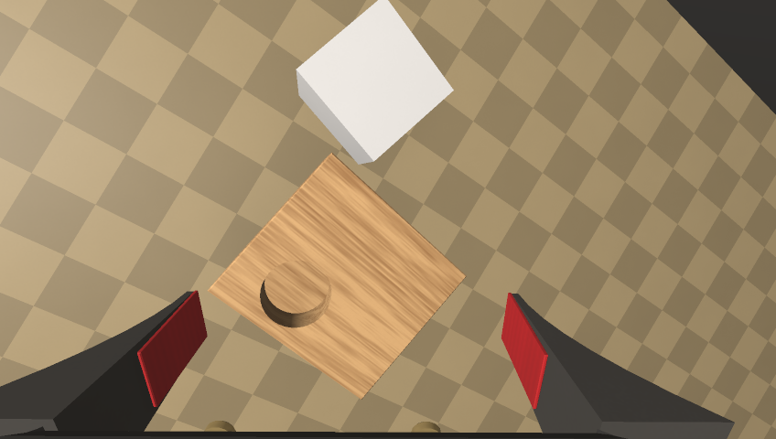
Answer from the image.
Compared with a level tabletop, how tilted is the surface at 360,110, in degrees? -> 0 degrees
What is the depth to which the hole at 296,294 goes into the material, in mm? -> 15 mm
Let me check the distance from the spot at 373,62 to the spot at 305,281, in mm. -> 95 mm
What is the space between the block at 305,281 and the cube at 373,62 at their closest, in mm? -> 10 mm
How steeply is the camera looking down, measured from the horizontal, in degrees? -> 75 degrees
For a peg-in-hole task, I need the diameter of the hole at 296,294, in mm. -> 27 mm
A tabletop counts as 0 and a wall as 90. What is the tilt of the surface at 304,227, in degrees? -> 0 degrees
